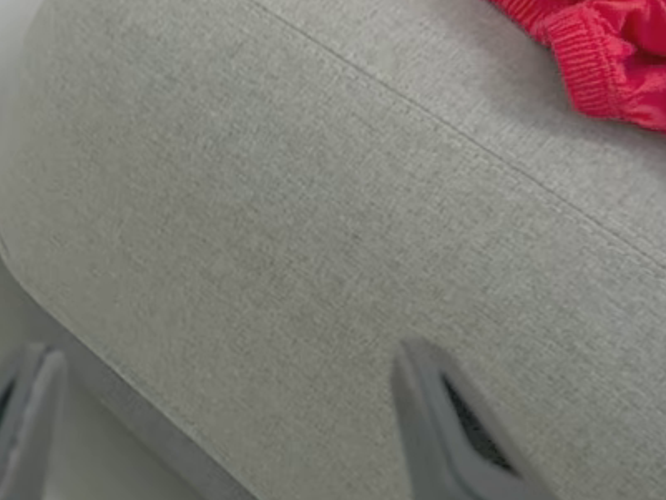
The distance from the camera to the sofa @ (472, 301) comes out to 33 cm.
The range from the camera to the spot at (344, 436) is 37 cm.
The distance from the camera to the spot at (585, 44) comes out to 33 cm.
